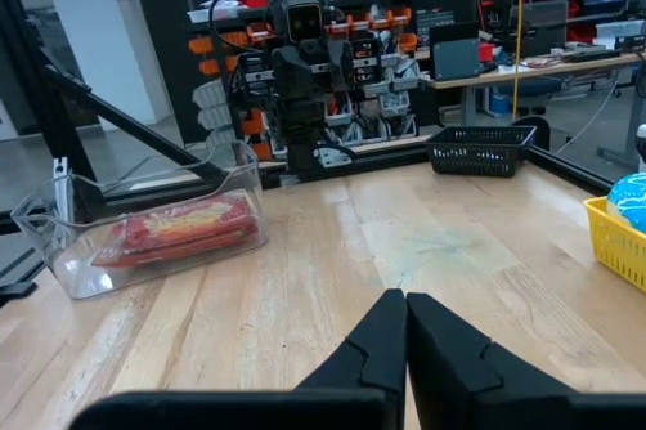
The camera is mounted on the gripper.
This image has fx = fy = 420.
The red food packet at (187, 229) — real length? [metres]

0.174 metres

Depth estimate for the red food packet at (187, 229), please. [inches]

18.9 inches

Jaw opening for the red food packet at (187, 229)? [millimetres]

59 millimetres

